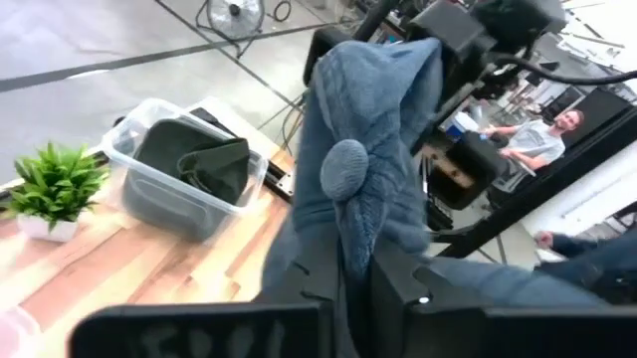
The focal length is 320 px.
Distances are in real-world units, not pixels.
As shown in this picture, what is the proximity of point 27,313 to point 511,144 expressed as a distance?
3.454 m

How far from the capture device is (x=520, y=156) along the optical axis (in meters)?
2.997

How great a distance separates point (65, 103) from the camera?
1631 millimetres

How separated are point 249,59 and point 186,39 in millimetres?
562

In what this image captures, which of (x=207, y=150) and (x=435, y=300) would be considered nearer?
(x=435, y=300)

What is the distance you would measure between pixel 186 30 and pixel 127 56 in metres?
0.921

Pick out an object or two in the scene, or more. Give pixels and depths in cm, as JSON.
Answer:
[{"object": "hat", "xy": [373, 119], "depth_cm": 10.8}, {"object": "button", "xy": [344, 170], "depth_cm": 9.7}]

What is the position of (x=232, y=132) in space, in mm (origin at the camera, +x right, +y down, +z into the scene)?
(-257, -143, 934)

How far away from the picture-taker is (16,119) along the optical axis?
4.665 feet

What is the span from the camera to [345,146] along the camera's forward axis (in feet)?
0.331

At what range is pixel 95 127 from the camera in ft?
5.352

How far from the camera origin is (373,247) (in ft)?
0.283

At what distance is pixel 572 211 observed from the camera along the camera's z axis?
3010 millimetres

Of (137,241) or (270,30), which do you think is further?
(270,30)

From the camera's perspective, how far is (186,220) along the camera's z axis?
60.2 cm

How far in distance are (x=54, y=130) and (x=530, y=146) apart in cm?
352.1

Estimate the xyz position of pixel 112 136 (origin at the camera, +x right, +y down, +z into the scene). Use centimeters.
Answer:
(-33.3, -7.3, 51.1)

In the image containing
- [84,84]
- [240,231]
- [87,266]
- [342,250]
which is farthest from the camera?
[84,84]
